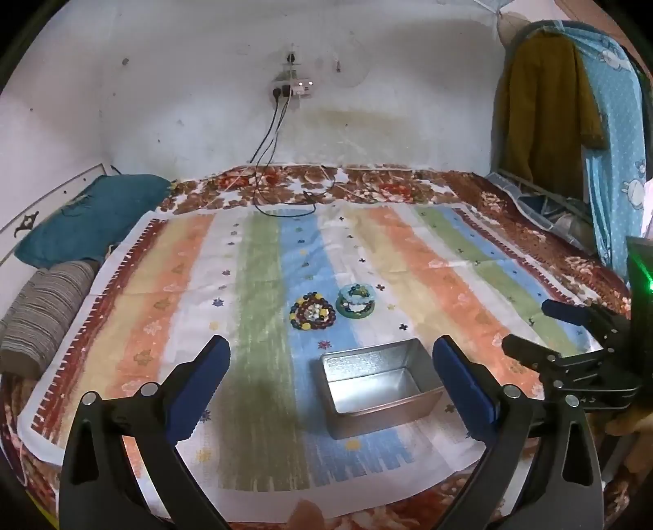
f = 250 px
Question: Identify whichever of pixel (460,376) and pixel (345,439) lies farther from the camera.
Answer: Pixel (345,439).

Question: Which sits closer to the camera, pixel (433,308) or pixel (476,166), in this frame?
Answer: Pixel (433,308).

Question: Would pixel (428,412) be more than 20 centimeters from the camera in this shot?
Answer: Yep.

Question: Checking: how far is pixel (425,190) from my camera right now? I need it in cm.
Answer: About 103.4 centimeters.

